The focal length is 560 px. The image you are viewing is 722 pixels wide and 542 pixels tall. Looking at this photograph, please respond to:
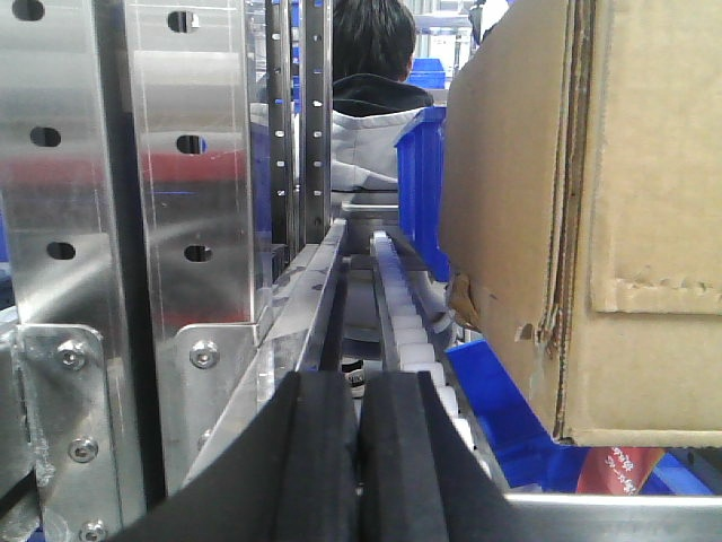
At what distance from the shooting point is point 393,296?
0.404 meters

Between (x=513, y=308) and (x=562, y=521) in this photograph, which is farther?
(x=513, y=308)

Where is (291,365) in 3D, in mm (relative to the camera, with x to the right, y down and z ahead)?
(-23, 49, 230)

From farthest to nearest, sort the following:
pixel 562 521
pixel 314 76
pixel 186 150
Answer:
1. pixel 314 76
2. pixel 186 150
3. pixel 562 521

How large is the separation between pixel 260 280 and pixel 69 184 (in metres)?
0.091

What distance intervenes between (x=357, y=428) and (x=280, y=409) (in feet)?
0.042

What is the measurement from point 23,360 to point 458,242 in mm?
294

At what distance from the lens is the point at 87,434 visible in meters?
0.263

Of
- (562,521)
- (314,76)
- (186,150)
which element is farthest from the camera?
(314,76)

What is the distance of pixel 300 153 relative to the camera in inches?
35.02

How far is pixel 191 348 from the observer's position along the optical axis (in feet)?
0.865

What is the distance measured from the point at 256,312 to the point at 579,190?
151mm

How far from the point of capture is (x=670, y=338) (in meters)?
0.219

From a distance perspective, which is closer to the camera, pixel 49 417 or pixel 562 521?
pixel 562 521

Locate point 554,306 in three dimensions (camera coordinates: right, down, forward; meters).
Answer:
(0.084, 0.025, 0.227)

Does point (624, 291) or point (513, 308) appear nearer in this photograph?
point (624, 291)

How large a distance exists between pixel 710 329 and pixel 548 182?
0.276ft

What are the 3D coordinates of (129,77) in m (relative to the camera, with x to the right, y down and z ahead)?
(-0.091, -0.070, 0.233)

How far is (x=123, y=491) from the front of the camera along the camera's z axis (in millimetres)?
277

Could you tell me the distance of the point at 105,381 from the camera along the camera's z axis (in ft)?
0.859

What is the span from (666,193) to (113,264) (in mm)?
226

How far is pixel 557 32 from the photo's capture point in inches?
8.68

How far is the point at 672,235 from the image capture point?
0.690ft
